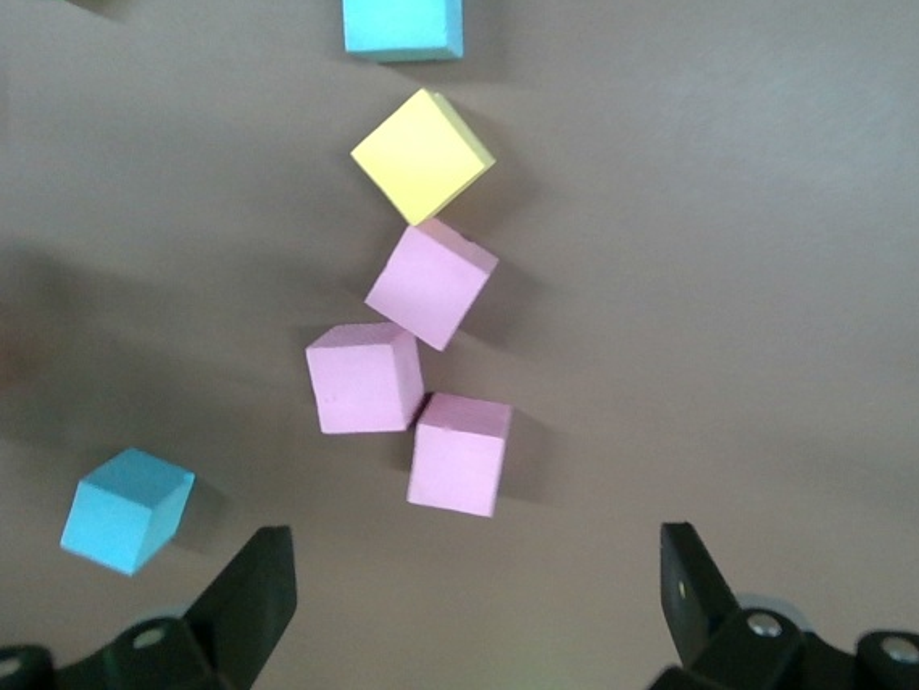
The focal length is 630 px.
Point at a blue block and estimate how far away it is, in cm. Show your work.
Pixel: (131, 503)
Edge pixels: (76, 490), (176, 530)
Apparent size = √((176 - 76)² + (530 - 490)²) = 108 px
Physical size ≈ 8.0 cm
Depth = focal length · physical size / apparent size = 630 · 8.0 / 108 = 46.7 cm
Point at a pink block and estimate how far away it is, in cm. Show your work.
Pixel: (436, 274)
Edge pixels: (403, 326), (459, 234)
Apparent size = √((459 - 403)² + (326 - 234)²) = 108 px
Physical size ≈ 7.2 cm
Depth = focal length · physical size / apparent size = 630 · 7.2 / 108 = 42.0 cm
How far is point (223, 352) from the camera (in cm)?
48.7
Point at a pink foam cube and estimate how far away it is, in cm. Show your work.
Pixel: (460, 431)
Edge pixels: (448, 508), (468, 399)
Apparent size = √((468 - 448)² + (508 - 399)²) = 111 px
Physical size ≈ 7.9 cm
Depth = focal length · physical size / apparent size = 630 · 7.9 / 111 = 44.8 cm
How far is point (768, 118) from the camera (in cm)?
40.9
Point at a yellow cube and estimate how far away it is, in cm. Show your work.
Pixel: (424, 157)
Edge pixels: (389, 116), (457, 195)
Apparent size = √((457 - 389)² + (195 - 116)²) = 104 px
Physical size ≈ 6.2 cm
Depth = focal length · physical size / apparent size = 630 · 6.2 / 104 = 37.6 cm
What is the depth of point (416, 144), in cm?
37.5
